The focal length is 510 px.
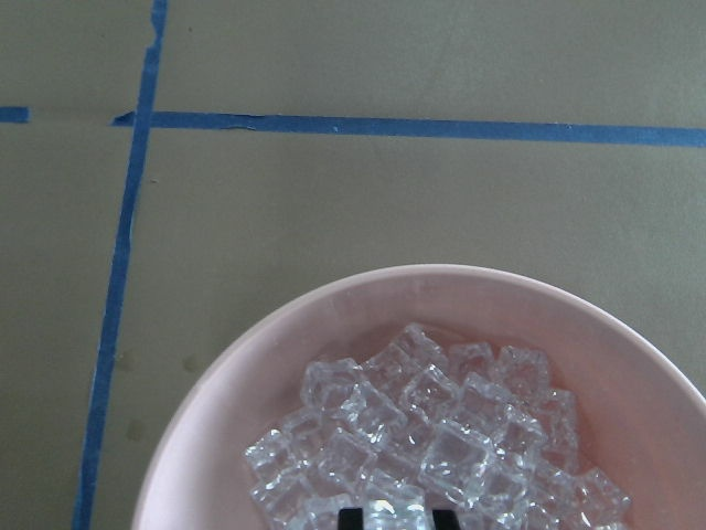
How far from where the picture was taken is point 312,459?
0.221 metres

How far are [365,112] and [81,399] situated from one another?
22.3cm

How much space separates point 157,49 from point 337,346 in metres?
0.218

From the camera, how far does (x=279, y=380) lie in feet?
0.711

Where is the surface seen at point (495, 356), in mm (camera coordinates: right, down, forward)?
(62, 40, 223)

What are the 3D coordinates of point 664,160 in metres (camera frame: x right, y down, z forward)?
(0.167, -0.055, 0.275)

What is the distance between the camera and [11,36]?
31.8 centimetres

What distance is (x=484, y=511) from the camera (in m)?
0.206

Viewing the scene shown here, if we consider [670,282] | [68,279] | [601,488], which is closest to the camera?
[601,488]

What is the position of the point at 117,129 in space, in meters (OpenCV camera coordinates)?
(-0.140, -0.079, 0.302)

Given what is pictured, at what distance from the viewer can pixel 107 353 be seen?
280 mm

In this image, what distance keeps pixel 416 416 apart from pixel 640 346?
94mm

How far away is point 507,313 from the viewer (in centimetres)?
19.3

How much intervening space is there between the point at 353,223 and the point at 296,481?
13.4 centimetres

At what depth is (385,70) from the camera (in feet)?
0.968

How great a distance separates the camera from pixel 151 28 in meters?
0.311

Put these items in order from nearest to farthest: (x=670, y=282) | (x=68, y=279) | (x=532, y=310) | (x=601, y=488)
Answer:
(x=532, y=310)
(x=601, y=488)
(x=670, y=282)
(x=68, y=279)

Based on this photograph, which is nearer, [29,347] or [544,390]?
[544,390]

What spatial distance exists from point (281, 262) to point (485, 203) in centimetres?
11.6

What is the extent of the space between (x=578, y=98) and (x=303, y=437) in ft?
0.758

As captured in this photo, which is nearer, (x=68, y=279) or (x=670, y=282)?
(x=670, y=282)

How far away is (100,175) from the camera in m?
0.298

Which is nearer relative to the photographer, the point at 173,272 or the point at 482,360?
the point at 482,360
